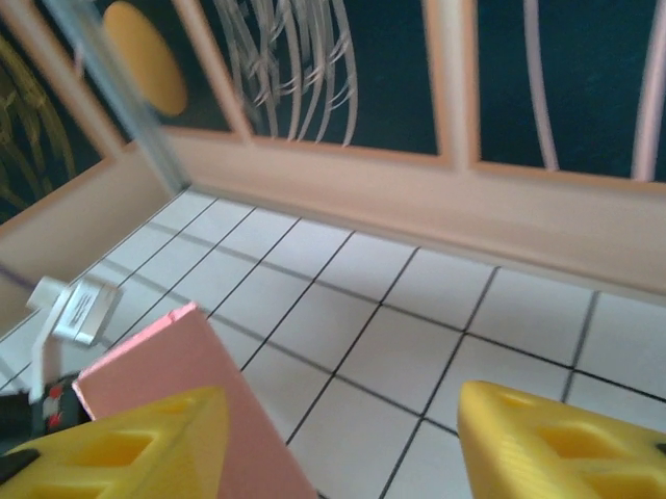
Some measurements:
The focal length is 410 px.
What distance lies between the pink card located at column 187, row 381 and the tips of the gripper? [centimeters] A rough figure will do. Leave out the unit.
=> 9
